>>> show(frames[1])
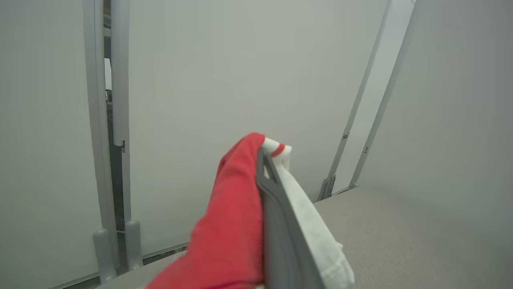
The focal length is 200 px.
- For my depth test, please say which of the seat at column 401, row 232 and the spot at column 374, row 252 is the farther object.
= seat at column 401, row 232
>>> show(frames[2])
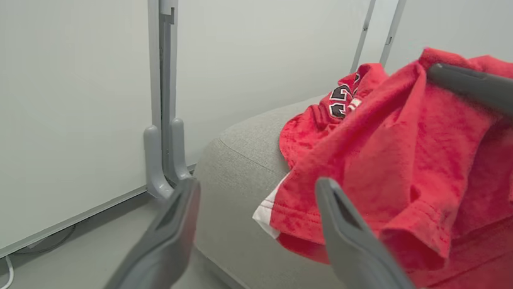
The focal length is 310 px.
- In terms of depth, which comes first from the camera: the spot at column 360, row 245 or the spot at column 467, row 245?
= spot at column 360, row 245
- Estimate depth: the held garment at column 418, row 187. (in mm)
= 169
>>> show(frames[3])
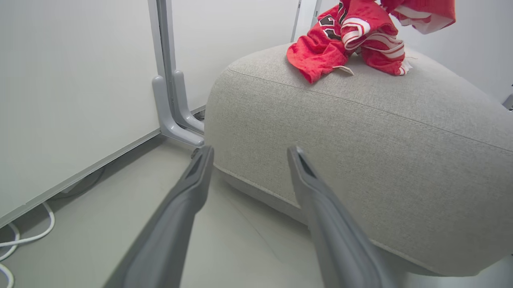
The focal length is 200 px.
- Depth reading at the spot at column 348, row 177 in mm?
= 307
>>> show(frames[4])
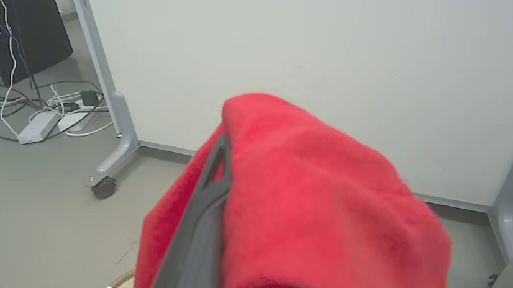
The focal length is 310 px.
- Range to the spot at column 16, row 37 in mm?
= 1392
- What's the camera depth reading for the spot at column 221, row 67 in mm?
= 680
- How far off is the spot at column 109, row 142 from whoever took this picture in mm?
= 1060
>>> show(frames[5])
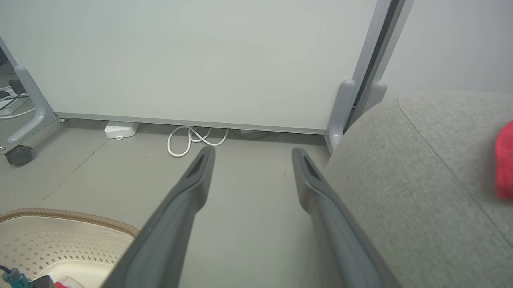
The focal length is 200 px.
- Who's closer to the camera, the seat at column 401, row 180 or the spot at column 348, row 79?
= seat at column 401, row 180
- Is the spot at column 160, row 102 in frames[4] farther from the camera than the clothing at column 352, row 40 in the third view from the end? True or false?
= True.
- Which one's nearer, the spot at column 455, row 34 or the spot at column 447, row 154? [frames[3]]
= spot at column 447, row 154
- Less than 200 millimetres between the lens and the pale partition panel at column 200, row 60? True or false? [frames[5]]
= False.
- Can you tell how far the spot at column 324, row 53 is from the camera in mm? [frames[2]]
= 1274
